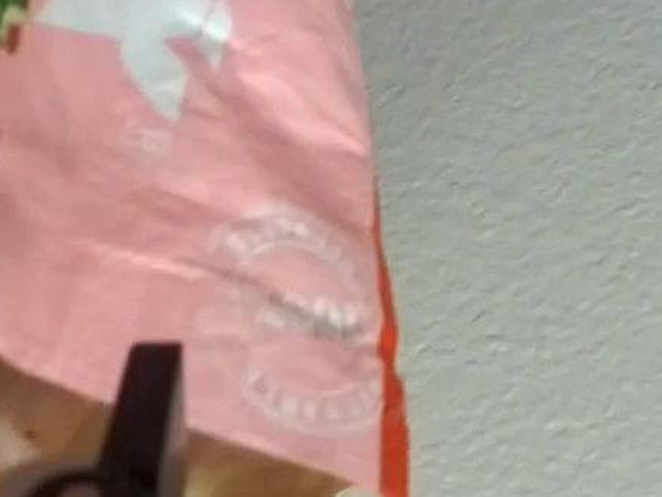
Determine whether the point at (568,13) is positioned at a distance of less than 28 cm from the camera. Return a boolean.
false
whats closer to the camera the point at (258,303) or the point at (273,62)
the point at (258,303)
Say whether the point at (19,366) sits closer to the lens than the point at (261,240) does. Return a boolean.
true
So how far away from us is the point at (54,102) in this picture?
24.2 cm
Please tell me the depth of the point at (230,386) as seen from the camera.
25.8 cm
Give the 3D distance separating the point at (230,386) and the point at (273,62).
10.1 cm
